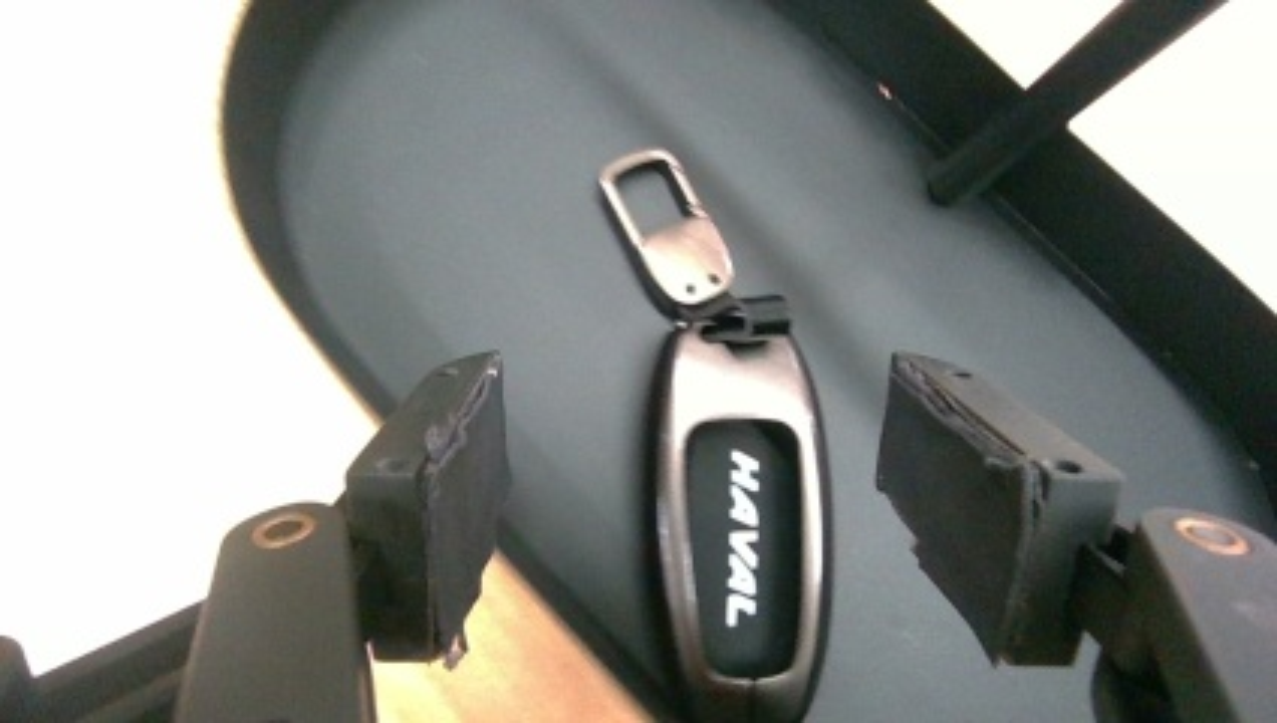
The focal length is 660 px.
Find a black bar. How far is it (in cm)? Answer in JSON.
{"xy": [1052, 91], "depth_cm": 13.3}
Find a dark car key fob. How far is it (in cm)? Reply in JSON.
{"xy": [742, 540], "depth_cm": 13.4}
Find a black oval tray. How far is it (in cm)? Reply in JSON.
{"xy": [453, 137], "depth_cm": 17.2}
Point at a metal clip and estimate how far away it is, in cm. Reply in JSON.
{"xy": [667, 230], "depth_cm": 16.9}
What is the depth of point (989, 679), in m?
0.15
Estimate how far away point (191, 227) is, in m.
0.16
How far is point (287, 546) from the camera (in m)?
0.06
